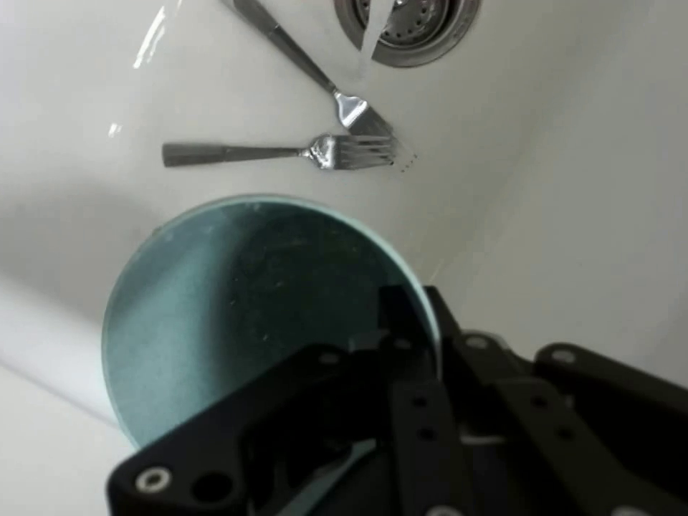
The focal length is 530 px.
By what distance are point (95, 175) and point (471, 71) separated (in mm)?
312

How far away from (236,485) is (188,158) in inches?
14.89

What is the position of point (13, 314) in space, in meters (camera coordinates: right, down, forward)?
(-0.166, 0.029, 0.256)

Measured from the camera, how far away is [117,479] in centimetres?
8.1

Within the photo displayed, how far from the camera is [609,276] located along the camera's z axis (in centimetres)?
32.3

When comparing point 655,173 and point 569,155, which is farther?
point 569,155

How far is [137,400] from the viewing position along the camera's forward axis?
0.498ft

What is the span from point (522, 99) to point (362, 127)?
0.426ft

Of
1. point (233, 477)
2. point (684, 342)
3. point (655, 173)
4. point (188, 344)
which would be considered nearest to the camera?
point (233, 477)

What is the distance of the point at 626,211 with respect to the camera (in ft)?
1.150

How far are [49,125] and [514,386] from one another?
0.408m

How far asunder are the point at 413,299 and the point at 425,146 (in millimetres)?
303

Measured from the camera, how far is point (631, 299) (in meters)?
0.295

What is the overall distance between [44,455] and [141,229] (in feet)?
0.605

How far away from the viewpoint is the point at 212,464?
0.087 meters

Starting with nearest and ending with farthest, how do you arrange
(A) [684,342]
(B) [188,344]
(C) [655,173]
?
1. (B) [188,344]
2. (A) [684,342]
3. (C) [655,173]

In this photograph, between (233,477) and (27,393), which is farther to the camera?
(27,393)

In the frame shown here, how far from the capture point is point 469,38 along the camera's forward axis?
0.425 meters

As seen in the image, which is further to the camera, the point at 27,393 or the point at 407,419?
the point at 27,393

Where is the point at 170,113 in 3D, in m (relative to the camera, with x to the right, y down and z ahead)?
(-0.142, -0.118, 0.422)

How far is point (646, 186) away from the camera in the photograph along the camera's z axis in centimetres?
34.9

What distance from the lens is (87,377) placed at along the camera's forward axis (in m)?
0.262

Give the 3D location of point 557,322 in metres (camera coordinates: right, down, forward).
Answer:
(0.137, 0.041, 0.346)
